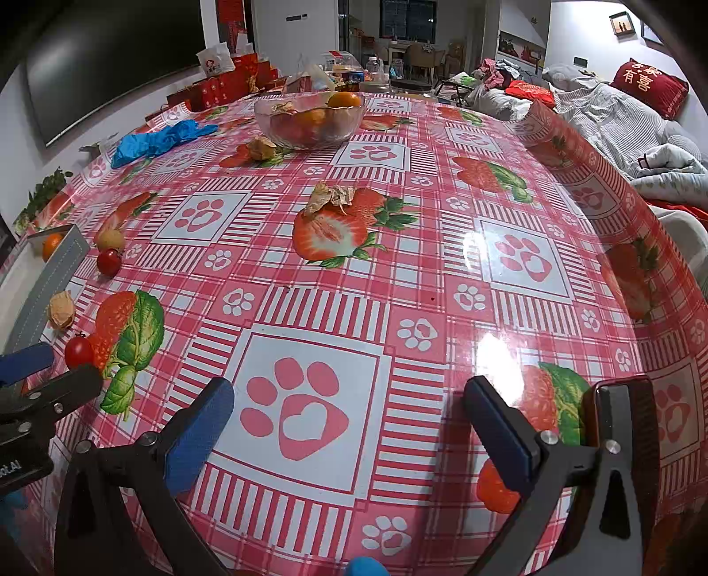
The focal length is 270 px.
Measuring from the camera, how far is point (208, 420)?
0.276 feet

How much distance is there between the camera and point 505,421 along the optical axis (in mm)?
72

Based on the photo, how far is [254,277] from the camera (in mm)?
153

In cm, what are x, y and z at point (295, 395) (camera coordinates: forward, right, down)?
(11.2, -2.2, 4.0)

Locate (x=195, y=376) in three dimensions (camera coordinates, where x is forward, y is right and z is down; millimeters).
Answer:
(116, -74, 36)

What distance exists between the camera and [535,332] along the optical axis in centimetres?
12.7

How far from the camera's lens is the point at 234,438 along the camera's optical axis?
0.326 ft

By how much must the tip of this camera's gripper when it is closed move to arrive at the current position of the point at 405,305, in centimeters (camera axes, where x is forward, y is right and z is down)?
(1.0, 2.9, -3.5)

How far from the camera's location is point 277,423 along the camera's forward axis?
0.104 m

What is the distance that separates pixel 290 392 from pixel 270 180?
18.9 centimetres

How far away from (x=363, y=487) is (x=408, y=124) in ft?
1.320

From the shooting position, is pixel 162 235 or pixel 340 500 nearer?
pixel 340 500

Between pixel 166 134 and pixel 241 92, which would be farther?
pixel 241 92

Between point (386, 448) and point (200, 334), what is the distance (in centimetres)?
10.8

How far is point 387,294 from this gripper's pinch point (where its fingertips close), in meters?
0.048

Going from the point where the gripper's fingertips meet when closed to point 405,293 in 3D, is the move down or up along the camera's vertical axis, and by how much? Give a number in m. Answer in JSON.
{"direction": "up", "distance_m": 0.041}

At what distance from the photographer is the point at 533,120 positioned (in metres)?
0.322

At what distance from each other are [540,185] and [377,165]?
0.630 ft

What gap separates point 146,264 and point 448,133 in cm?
38.4

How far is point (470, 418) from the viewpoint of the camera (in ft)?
0.322

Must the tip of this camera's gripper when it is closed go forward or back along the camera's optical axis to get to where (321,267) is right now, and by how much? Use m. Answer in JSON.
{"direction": "forward", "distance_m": 0.025}

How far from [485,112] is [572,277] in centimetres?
232.5

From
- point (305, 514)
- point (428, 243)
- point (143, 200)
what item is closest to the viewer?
point (305, 514)

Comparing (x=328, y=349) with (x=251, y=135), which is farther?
(x=251, y=135)

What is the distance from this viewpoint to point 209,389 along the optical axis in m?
0.094

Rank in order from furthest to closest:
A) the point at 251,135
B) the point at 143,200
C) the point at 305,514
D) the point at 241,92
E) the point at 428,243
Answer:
the point at 241,92 → the point at 251,135 → the point at 143,200 → the point at 428,243 → the point at 305,514

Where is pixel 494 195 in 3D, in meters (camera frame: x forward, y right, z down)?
(0.207, 0.134, -0.098)
